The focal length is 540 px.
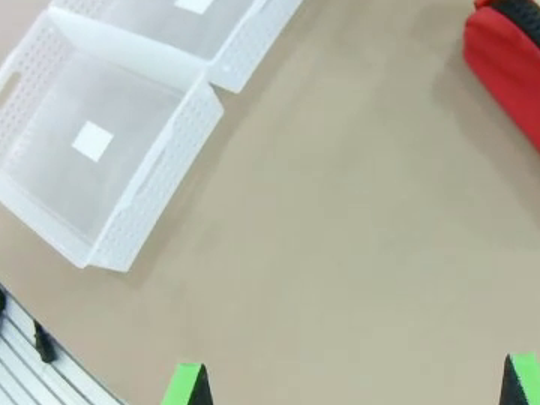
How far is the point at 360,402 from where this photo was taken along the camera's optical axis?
41.8 cm

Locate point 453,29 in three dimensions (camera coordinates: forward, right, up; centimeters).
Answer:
(50.3, 17.9, 17.4)

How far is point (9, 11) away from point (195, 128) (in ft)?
1.65

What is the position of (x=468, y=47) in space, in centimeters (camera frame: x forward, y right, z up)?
(45.4, 17.5, 14.2)

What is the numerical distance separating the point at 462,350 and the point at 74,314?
15.13 inches

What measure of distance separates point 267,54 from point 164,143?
161 millimetres

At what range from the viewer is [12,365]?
28.40 inches

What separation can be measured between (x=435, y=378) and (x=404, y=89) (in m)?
0.27

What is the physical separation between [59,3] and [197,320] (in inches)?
16.90

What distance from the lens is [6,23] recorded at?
0.77 meters

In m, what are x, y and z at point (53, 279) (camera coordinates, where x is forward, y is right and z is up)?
(0.566, -0.240, -0.082)

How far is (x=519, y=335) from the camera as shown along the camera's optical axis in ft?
1.28

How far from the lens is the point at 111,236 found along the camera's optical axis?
1.581 feet

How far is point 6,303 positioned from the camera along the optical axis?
75.9cm

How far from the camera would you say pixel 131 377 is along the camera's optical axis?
49.5 centimetres

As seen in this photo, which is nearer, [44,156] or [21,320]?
[44,156]

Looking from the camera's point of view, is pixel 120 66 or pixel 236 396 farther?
pixel 120 66

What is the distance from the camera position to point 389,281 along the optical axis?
444mm

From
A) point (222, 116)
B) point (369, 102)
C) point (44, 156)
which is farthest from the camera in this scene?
point (44, 156)

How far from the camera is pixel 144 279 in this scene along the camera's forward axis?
525 mm

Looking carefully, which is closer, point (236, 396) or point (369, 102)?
point (236, 396)

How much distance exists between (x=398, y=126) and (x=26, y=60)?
0.46 metres

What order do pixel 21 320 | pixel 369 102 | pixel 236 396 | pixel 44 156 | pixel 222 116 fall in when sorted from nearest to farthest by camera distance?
pixel 236 396 < pixel 369 102 < pixel 222 116 < pixel 44 156 < pixel 21 320
